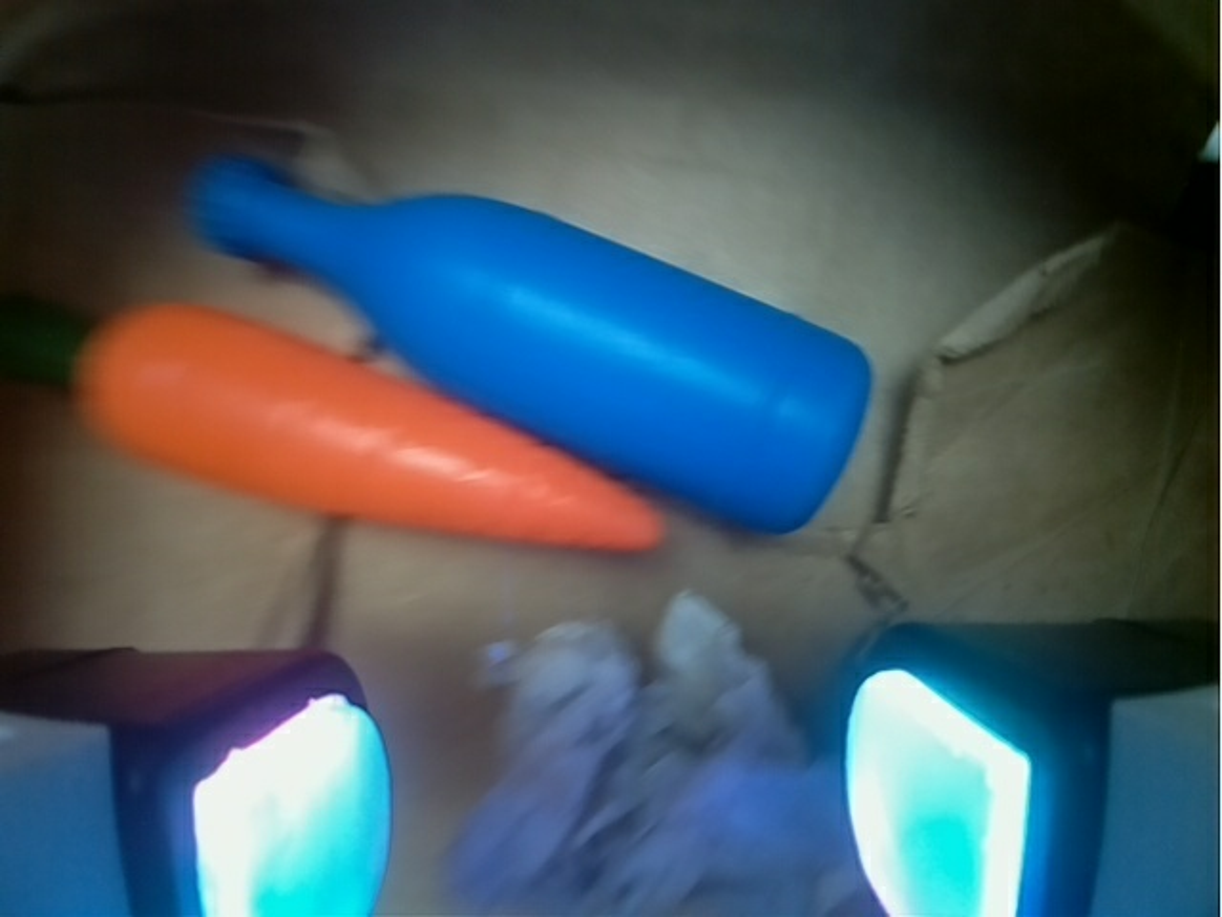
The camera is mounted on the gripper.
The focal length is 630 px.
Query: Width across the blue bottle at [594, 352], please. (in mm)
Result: Looks like 31 millimeters.
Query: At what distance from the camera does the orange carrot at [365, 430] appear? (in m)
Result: Approximately 0.095 meters.
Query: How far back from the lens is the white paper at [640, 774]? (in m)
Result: I'd estimate 0.083 meters.
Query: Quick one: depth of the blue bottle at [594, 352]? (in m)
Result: Looks like 0.091 meters.
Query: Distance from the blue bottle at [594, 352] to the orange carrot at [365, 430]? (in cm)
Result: Around 3.6 centimeters, point to point.
